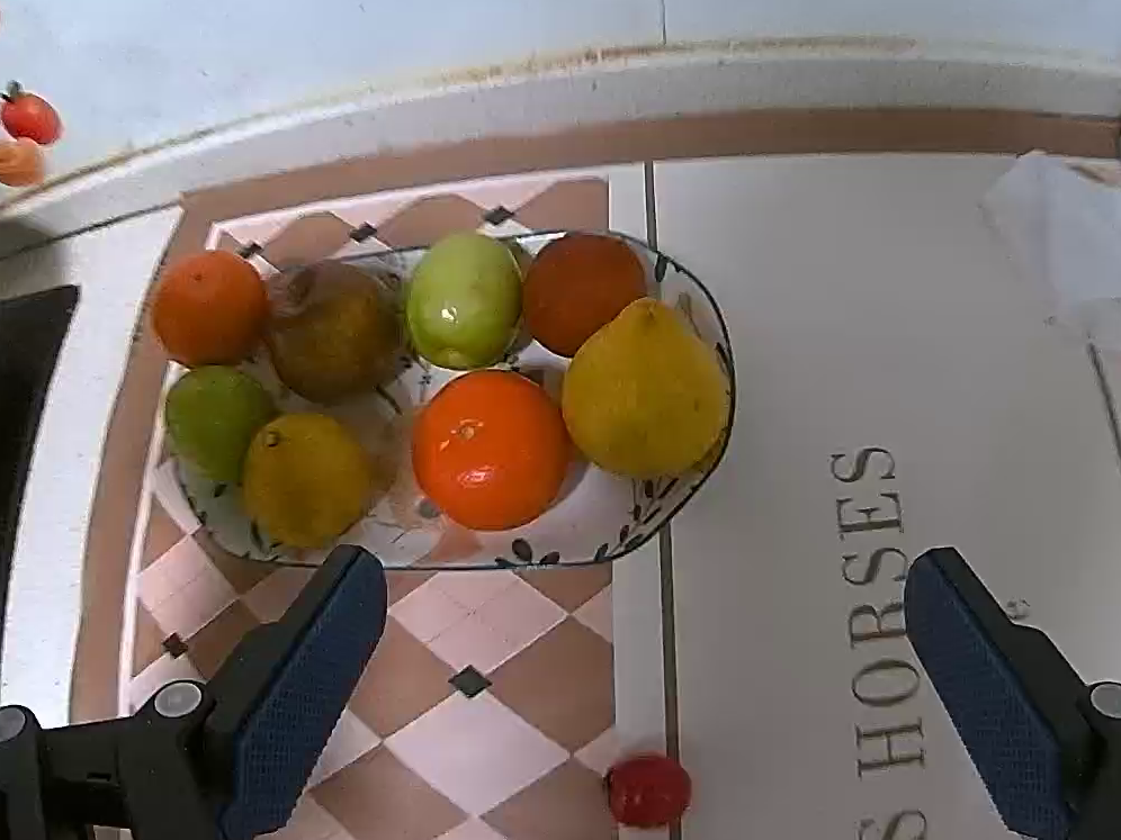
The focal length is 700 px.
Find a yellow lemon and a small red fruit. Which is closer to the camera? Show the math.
Yellow lemon: at (644, 403), depth: about 24.3 cm
Small red fruit: at (649, 788), depth: about 22.0 cm
Comparison: 22.0 < 24.3
Answer: small red fruit
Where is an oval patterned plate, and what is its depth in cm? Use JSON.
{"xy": [600, 520], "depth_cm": 27.8}
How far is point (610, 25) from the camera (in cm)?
34.8
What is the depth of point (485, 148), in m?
0.40
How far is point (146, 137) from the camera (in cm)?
37.2
